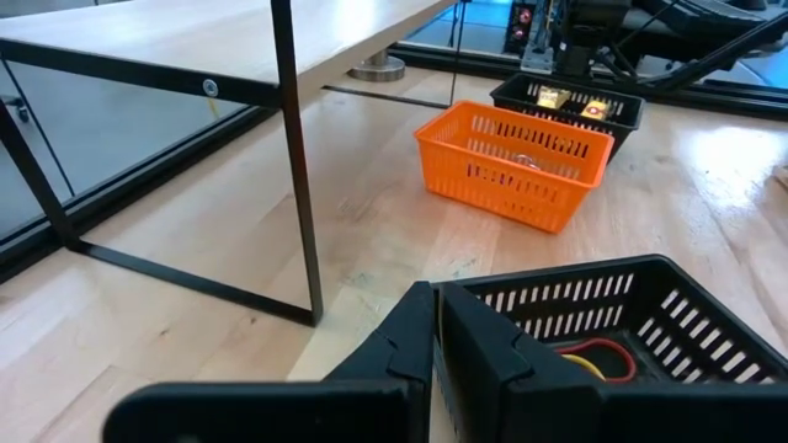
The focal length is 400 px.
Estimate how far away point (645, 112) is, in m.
0.590
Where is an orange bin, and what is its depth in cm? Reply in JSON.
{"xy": [543, 155], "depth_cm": 40.4}
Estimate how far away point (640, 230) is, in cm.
35.1
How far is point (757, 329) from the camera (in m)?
0.267
